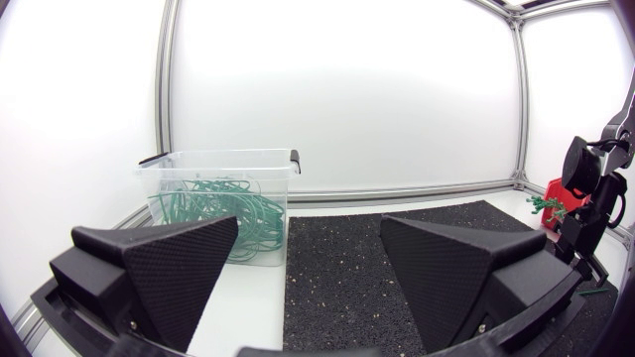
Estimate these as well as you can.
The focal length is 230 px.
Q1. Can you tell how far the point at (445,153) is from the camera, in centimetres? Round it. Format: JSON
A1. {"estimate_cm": 65}

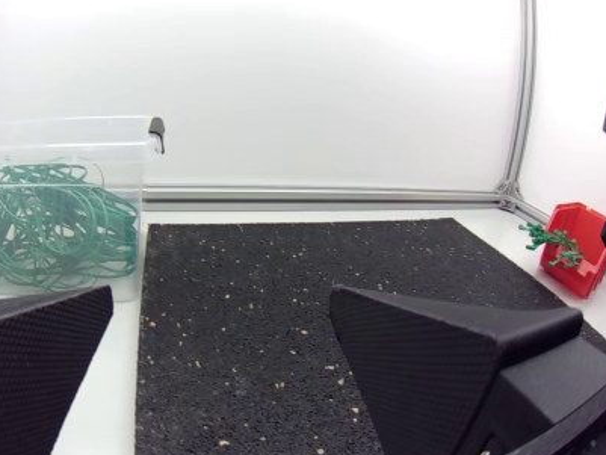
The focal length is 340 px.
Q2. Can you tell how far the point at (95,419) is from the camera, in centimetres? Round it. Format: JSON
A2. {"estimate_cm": 19}

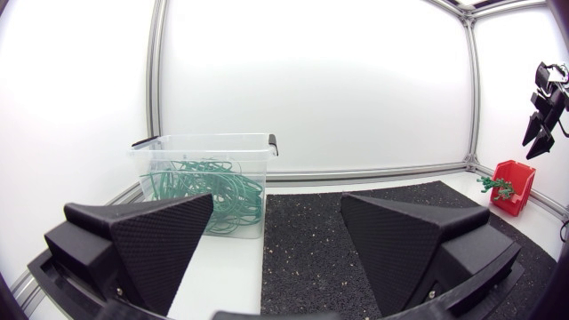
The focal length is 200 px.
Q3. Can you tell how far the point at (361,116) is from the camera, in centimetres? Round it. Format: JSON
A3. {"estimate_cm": 62}

